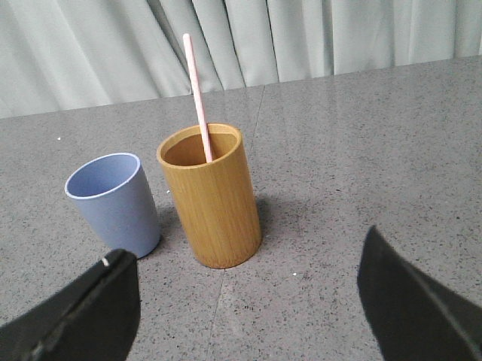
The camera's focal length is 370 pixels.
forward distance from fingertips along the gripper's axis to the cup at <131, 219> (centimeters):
24.3
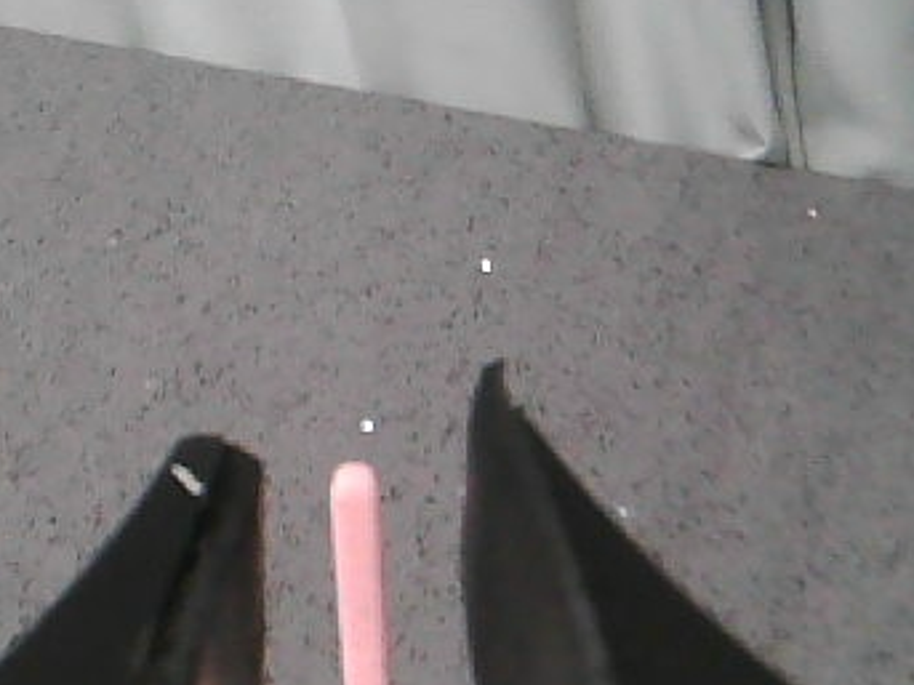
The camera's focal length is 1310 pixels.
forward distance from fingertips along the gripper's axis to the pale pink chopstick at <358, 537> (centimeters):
7.0
